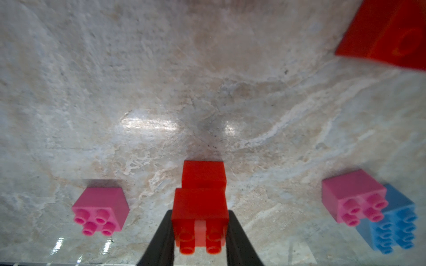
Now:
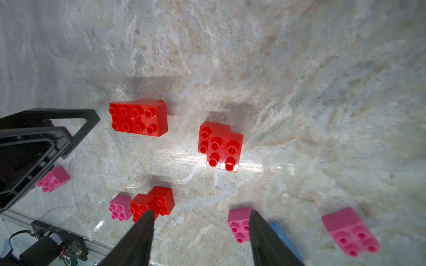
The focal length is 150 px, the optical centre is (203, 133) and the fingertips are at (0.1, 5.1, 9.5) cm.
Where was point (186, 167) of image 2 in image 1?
[272, 112]
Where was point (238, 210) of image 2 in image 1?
[343, 178]
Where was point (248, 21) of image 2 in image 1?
out of view
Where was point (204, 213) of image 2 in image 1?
[274, 190]
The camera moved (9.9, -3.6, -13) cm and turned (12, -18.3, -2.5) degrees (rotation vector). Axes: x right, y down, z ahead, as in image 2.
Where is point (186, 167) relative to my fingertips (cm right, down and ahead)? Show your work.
Match in image 1: (272, 112)
Lens distortion: small
Corrected for the turn = (272, 112) rotated by (-12, 18.3, 2.5) degrees = (343, 148)
Disparity in x = 343 - 186 = 157 px
Pixels from centre = 343 - 203 = 140 px
Depth = (focal length * move right - pixels from centre * move ahead) / disparity = (150 * 9.9 - 140 * (-13)) / 157 = (1485 - (-1820)) / 157 = 3305 / 157 = 21.1 cm
Right of the camera ~ -2.4 cm
Down from the camera ~ 4.5 cm
From the fingertips = (right, down, depth) - fingertips = (-2.4, 4.5, 21.1) - (0.1, 5.1, 9.5) = (-2.5, -0.6, 11.6) cm
Would the fingertips close on that exact spot? no
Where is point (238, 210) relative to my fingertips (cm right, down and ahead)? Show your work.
Match in image 1: (343, 178)
Lens distortion: small
Corrected for the turn = (343, 178) rotated by (-12, 18.3, 2.5) degrees = (509, 267)
Disparity in x = 509 - 238 = 271 px
Pixels from centre = 509 - 203 = 306 px
Depth = (focal length * move right - pixels from centre * move ahead) / disparity = (150 * 9.9 - 306 * (-13)) / 271 = (1485 - (-3978)) / 271 = 5463 / 271 = 20.2 cm
Right of the camera ~ 4.7 cm
Down from the camera ~ 9.8 cm
From the fingertips = (right, down, depth) - fingertips = (4.7, 9.8, 20.2) - (0.1, 5.1, 9.5) = (4.6, 4.7, 10.7) cm
Would the fingertips close on that exact spot? no
